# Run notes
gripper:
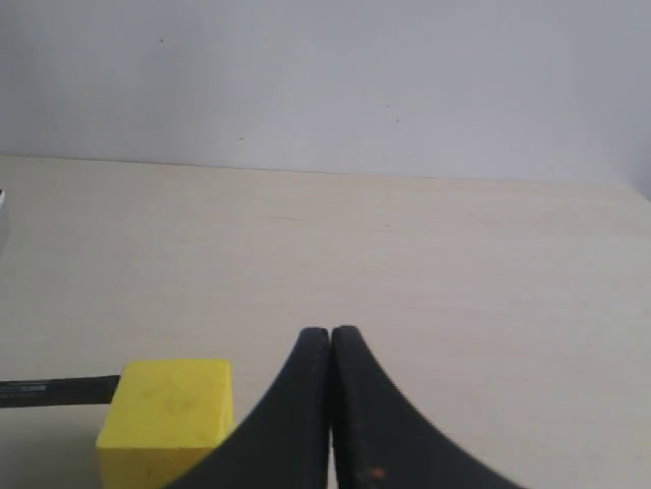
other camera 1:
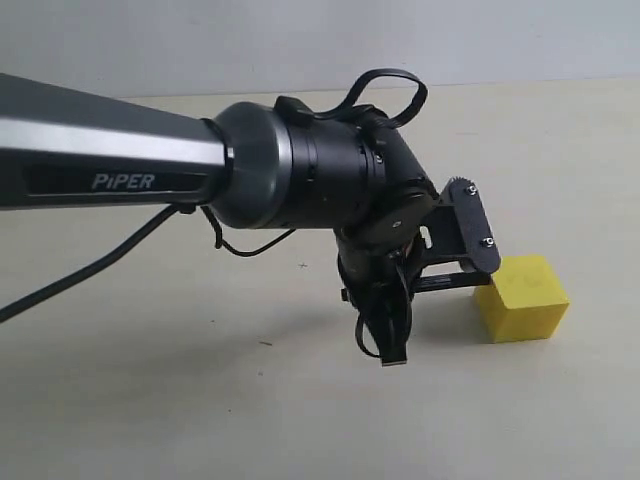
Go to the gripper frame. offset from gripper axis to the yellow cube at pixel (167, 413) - 0.072 m to the left / 0.088 m down
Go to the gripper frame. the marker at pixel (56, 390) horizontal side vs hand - left
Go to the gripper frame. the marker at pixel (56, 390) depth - 0.251 m
